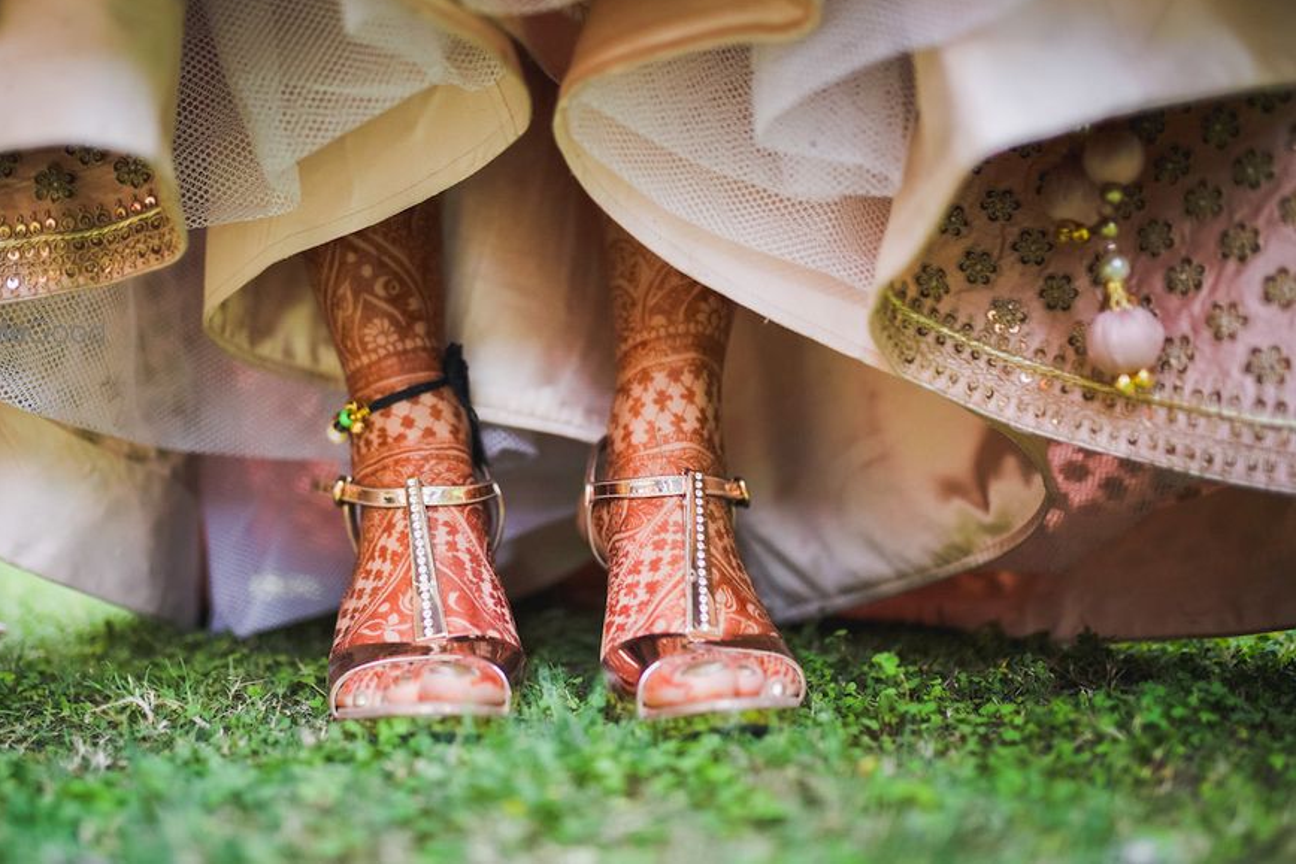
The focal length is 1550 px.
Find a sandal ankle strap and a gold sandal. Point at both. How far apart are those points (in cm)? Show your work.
Sandal ankle strap: at (426, 499), depth ≈ 81.1 cm
Gold sandal: at (706, 617), depth ≈ 77.3 cm
Gap in the image plane ≈ 15.3 cm
Depth gap = 81.1 − 77.3 = 3.8 cm
Total distance = √(gap in the image plane² + depth gap²) = √(15.3² + 3.8²) = 15.8 cm
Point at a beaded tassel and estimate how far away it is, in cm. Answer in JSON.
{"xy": [1090, 218], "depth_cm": 74.7}
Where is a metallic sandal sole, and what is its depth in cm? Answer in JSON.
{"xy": [421, 703], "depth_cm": 71.0}
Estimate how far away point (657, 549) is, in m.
0.799
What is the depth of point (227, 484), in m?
1.063
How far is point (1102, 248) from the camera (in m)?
0.745
